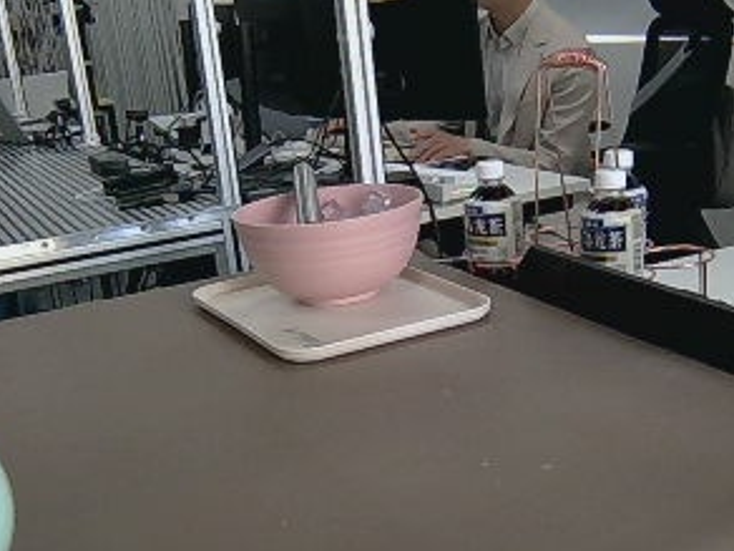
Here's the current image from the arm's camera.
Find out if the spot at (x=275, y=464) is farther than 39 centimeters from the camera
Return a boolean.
true
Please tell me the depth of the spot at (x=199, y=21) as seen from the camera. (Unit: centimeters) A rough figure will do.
~198 centimeters
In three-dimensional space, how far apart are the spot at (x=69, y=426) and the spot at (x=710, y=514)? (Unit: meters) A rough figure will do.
~0.52 meters
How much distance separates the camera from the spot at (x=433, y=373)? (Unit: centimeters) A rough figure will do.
~96 centimeters
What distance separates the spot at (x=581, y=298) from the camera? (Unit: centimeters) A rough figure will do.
~107 centimeters
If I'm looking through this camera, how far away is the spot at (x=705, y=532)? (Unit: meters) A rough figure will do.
~0.64 meters
